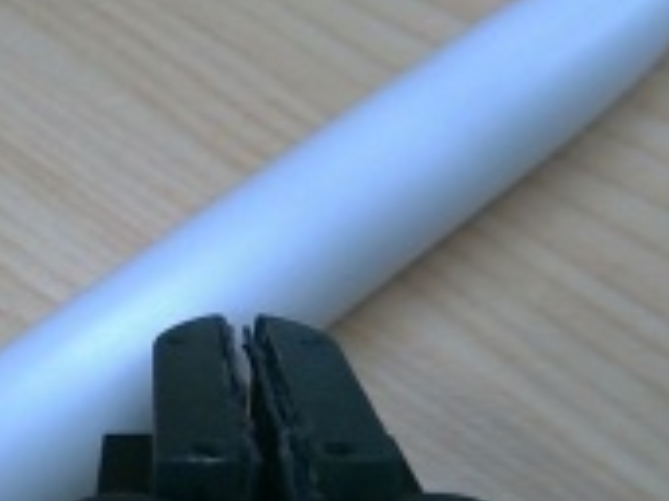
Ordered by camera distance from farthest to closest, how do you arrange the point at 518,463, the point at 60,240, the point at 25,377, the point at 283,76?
the point at 283,76, the point at 60,240, the point at 518,463, the point at 25,377

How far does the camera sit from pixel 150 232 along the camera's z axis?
0.146 meters

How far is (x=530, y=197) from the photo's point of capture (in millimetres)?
150

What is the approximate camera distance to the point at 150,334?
101 mm

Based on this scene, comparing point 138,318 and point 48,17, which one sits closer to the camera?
point 138,318

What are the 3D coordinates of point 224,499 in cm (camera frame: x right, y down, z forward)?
(-1.0, 2.2, 7.3)

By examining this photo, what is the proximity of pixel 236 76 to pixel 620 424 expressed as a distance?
0.304ft

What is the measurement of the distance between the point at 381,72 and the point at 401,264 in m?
0.047

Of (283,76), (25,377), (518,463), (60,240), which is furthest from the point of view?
(283,76)

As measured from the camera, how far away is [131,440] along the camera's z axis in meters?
0.086

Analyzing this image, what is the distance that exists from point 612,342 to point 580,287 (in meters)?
0.010

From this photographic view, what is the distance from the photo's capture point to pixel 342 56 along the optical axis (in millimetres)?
171

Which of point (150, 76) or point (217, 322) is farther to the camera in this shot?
point (150, 76)

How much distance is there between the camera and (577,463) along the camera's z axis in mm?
122

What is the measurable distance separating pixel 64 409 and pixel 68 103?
0.088m

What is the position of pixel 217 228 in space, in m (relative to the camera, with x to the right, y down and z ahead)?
(-0.015, -0.003, 0.110)

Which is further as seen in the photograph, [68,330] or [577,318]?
[577,318]

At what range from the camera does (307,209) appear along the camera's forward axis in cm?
11.7

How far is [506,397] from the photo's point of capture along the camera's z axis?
0.128 m

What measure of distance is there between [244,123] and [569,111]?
5.5cm

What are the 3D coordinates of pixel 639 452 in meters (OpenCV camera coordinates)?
(0.040, 0.028, 0.123)

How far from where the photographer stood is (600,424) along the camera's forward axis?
12.5cm

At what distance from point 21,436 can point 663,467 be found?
0.085 metres
